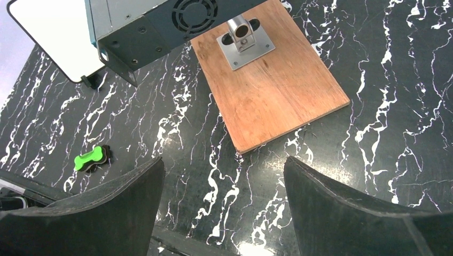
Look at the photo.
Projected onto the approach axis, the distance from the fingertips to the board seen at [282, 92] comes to 10.2 inches.
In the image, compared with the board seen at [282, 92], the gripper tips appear lower.
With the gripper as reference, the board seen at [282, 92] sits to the right.
